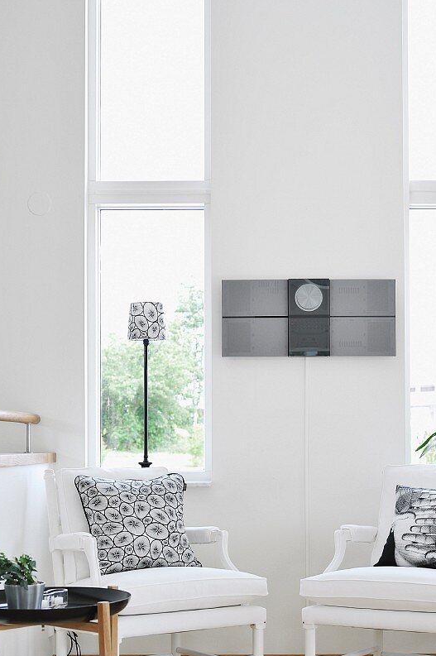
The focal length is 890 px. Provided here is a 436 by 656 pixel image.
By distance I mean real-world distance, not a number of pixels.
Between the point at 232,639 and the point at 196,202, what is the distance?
214 centimetres

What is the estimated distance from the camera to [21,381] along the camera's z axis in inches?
169

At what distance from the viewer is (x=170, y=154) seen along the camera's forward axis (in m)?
4.57

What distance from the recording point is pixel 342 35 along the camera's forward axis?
4.41 meters

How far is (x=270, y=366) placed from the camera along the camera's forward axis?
429cm

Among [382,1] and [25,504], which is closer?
[25,504]

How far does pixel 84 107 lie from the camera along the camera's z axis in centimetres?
442

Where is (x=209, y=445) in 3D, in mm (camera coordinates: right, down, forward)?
(-41, 581, 4408)

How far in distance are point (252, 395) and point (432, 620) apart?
4.65 feet

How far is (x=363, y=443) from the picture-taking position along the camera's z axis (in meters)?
4.23

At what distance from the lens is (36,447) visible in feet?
14.0

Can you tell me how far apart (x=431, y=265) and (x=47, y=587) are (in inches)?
99.5

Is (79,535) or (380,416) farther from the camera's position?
(380,416)

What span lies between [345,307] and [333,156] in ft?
2.43

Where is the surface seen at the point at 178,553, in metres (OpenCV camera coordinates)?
(-0.16, 0.94, 3.69)

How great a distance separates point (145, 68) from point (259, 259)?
3.87 ft

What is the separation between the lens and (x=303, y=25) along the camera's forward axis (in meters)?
4.43

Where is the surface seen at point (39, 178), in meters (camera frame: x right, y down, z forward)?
(-0.86, -0.72, 4.40)

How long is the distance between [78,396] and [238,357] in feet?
2.58

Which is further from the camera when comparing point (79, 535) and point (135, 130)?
point (135, 130)

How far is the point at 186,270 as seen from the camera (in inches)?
179
